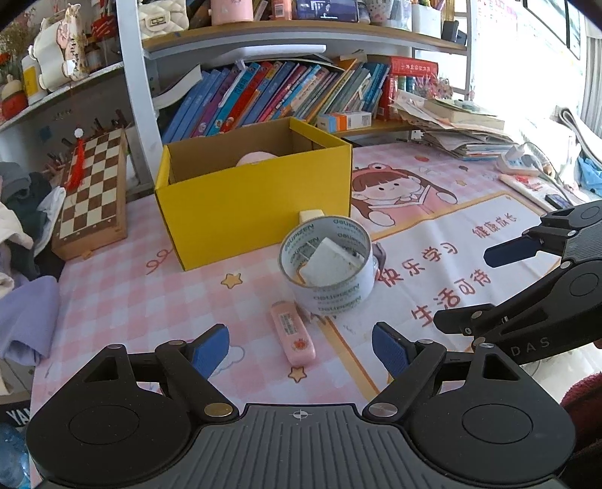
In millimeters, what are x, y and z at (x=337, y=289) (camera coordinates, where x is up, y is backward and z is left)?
(-23, -214, -27)

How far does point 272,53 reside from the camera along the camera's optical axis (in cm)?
44.3

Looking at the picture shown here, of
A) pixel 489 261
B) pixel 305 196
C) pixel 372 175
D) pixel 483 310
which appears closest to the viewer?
pixel 483 310

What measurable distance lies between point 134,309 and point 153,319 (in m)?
0.039

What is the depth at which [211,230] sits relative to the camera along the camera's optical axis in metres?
0.317

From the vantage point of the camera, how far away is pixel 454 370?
83 mm

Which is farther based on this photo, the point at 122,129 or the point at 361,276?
the point at 122,129

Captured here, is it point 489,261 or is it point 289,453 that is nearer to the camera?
point 289,453

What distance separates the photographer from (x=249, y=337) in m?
0.259

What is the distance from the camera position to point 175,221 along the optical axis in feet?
0.955

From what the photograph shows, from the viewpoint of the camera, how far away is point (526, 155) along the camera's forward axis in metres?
0.516

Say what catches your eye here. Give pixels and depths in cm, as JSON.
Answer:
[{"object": "power strip", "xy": [521, 164], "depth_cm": 52.9}, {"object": "yellow cardboard box", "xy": [248, 203], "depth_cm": 31.5}, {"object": "pink eraser-like stick", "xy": [294, 333], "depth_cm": 23.9}, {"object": "chessboard", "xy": [94, 192], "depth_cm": 38.8}]

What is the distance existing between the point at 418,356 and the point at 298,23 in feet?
2.124

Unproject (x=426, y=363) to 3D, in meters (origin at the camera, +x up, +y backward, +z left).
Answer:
(-0.034, -0.080, -0.040)

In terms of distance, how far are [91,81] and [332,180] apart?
0.742m

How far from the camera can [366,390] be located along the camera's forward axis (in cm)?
21.1

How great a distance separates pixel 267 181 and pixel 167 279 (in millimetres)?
175

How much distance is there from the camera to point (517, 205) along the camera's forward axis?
1.417 feet
